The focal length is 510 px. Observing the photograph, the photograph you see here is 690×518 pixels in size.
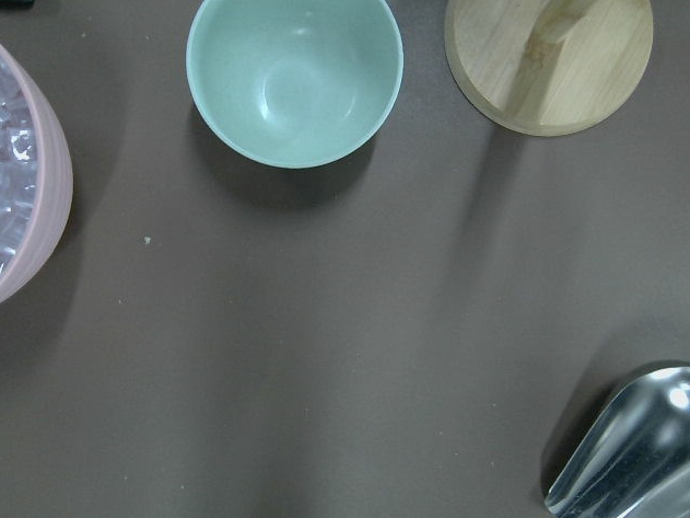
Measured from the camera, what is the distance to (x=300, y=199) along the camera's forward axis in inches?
14.50

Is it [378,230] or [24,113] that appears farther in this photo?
[378,230]

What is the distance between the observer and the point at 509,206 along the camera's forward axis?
36.8 centimetres

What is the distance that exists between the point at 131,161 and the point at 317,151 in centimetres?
13.9

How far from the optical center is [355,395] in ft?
1.202

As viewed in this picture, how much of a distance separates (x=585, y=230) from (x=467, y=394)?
0.147 meters

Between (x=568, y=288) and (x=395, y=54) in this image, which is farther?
(x=568, y=288)

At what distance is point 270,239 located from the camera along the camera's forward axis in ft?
1.207

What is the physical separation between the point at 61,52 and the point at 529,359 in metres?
0.408

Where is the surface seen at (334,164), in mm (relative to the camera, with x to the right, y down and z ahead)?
(-8, -69, 369)

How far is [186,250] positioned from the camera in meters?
0.368

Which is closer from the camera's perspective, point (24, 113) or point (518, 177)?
point (24, 113)

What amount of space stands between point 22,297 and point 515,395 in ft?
1.196

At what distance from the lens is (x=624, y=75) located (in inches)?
14.16

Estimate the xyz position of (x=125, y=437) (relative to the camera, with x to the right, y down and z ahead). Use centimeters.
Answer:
(-15.9, 12.9, 36.6)

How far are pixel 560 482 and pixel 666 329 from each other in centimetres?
13.5

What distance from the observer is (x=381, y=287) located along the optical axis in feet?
1.205

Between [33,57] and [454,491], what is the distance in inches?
17.31

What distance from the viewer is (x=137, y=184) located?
368 millimetres

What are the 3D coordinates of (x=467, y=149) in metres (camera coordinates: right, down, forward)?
(0.089, -0.080, 0.369)

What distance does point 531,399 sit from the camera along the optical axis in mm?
366
